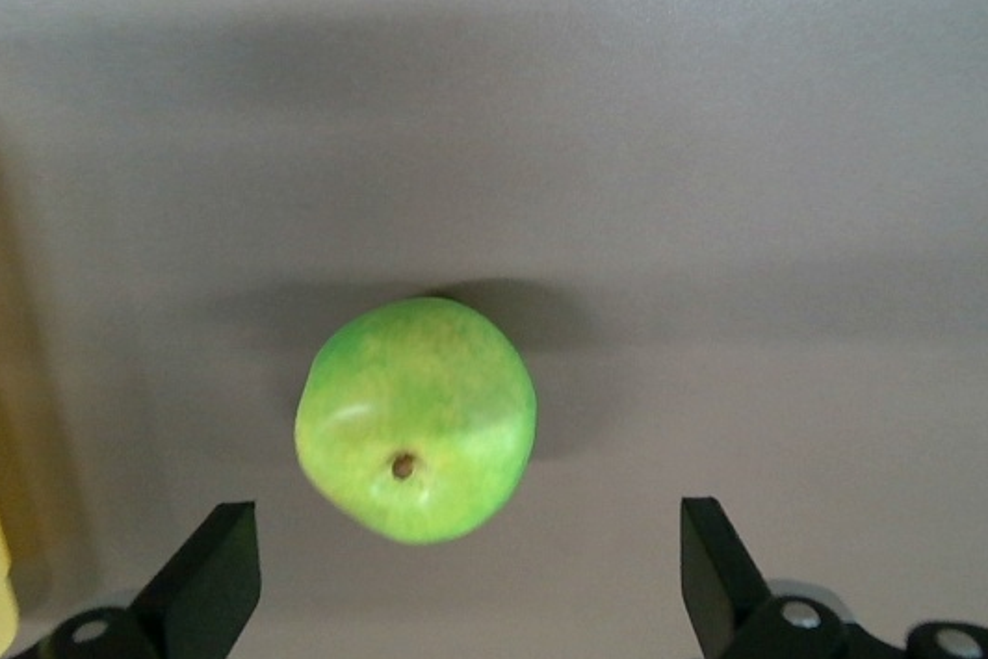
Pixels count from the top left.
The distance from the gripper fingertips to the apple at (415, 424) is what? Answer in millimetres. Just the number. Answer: 59
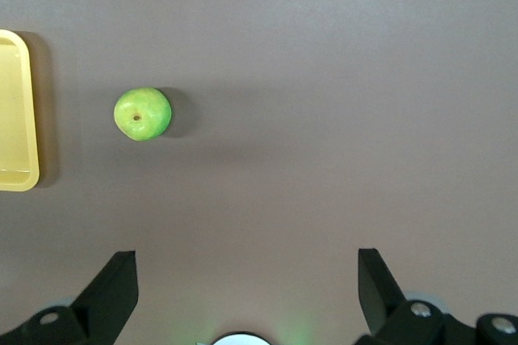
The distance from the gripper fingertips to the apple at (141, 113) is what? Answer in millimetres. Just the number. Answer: 428
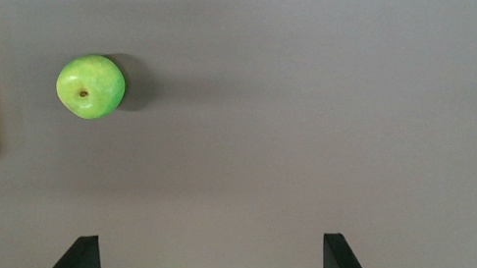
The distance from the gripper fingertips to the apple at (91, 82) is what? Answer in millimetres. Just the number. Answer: 351
